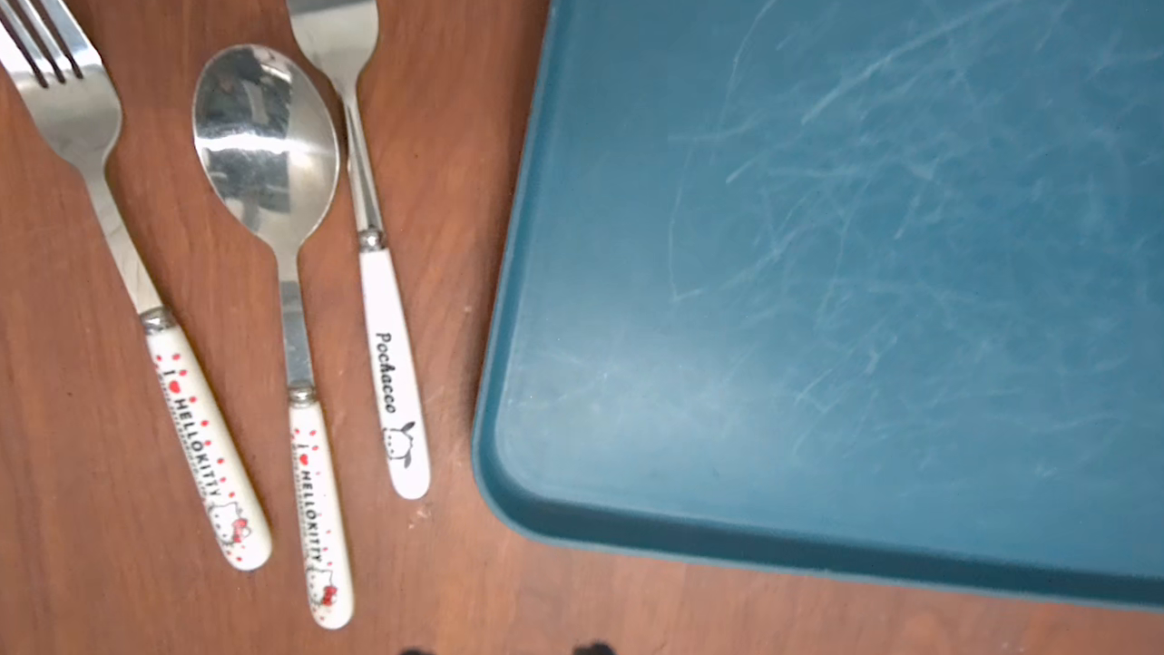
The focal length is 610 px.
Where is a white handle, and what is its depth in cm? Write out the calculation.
Position in the image: (386, 328)
Edge pixels: (375, 250), (413, 498)
Span in pixels = sqrt((413 - 375)^2 + (498 - 250)^2) = 251 px
Real span ≈ 8.0 cm
Depth = focal length * real span / span in pixels = 610 * 8.0 / 251 = 19.4 cm
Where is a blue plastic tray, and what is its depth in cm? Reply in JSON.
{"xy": [949, 283], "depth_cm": 20.1}
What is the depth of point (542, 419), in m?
0.202
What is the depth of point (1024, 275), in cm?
20.4
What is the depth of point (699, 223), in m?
0.186
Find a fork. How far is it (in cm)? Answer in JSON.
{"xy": [47, 56], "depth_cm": 15.8}
